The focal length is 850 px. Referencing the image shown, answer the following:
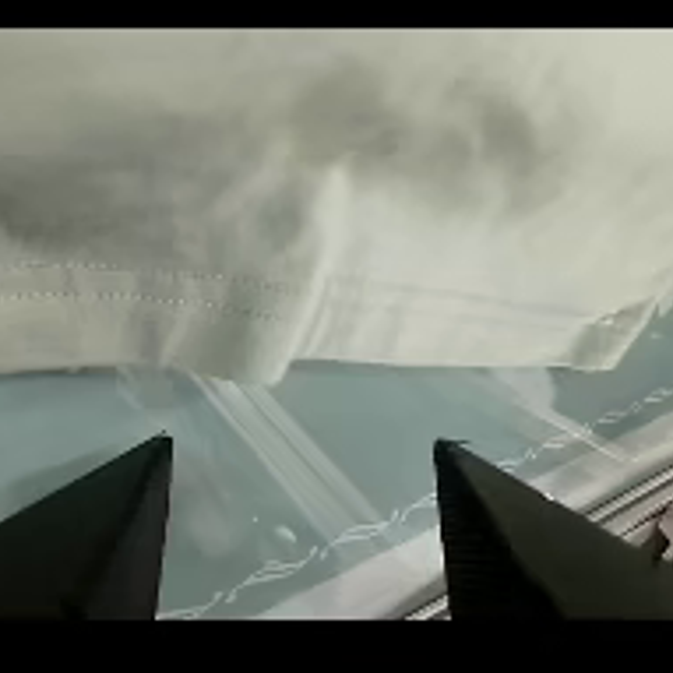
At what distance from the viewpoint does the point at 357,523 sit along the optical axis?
286 mm

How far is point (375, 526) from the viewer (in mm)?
302

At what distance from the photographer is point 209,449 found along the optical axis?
210 millimetres

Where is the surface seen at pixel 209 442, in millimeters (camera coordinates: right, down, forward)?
(-31, 26, 209)

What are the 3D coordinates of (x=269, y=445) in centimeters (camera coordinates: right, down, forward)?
(-1.8, 3.0, 23.1)

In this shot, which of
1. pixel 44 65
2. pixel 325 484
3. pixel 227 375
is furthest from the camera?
pixel 325 484

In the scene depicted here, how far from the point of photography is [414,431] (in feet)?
0.92

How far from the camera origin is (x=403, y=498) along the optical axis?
0.30 m

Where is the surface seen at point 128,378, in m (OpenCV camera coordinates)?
(-0.045, 0.009, 0.183)

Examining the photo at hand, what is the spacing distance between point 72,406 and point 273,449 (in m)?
0.07

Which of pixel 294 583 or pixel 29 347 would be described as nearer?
pixel 29 347

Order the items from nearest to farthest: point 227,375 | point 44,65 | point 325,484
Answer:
point 44,65
point 227,375
point 325,484

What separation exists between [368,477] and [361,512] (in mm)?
22

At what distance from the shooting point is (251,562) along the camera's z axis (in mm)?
256

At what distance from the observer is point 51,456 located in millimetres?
181

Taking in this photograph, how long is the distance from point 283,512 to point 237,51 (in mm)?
144

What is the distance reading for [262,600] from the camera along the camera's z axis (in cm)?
28.1

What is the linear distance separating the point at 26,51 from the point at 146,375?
7.8 centimetres

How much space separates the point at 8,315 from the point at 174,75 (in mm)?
53

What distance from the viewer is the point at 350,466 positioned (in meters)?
0.26

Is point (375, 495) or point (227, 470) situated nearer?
point (227, 470)

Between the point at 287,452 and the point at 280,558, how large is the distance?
0.05m

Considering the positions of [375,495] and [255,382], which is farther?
[375,495]
